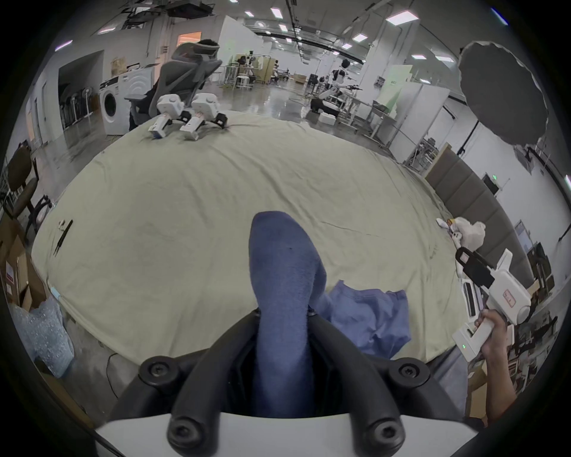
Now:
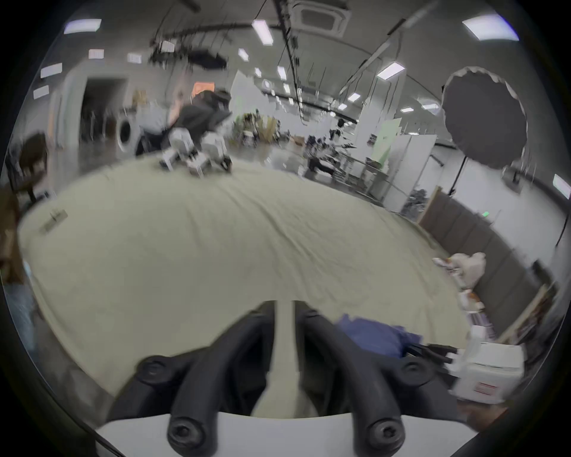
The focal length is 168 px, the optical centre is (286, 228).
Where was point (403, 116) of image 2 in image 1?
[414, 63]
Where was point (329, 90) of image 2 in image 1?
[331, 29]
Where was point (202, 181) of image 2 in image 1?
[198, 144]
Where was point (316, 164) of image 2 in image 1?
[319, 106]
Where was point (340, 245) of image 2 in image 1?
[341, 204]
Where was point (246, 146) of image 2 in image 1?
[242, 89]
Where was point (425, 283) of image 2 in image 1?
[422, 247]
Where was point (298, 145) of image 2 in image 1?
[299, 84]
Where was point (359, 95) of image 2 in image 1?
[365, 37]
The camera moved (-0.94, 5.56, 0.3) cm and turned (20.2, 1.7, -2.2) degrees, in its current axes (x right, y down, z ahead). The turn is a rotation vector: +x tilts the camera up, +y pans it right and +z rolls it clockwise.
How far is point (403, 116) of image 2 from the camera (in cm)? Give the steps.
Same point in image 1: (414, 63)
Lens distortion: too large to triangulate
Depth ≈ 486.2 cm
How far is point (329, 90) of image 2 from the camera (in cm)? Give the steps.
Same point in image 1: (331, 29)
Lens distortion: too large to triangulate
Depth ≈ 561.3 cm
